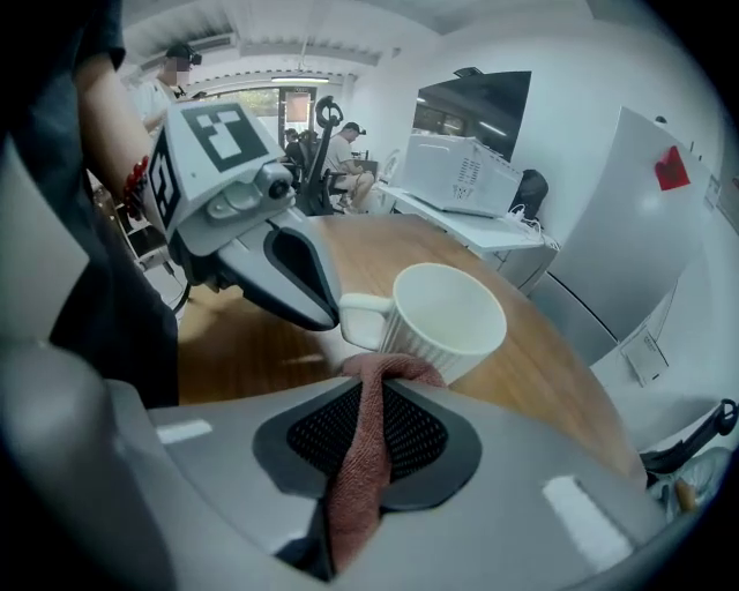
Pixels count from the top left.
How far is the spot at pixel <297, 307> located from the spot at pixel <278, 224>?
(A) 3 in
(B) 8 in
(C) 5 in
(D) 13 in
A
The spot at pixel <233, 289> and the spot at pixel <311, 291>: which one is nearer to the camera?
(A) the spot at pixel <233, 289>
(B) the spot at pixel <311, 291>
B
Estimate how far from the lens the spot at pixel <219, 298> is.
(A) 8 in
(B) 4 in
A
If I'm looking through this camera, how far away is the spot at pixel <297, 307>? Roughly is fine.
5 in
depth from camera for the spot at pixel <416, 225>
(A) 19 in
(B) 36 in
A
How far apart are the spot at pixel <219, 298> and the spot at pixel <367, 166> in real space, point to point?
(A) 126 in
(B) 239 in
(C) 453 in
A
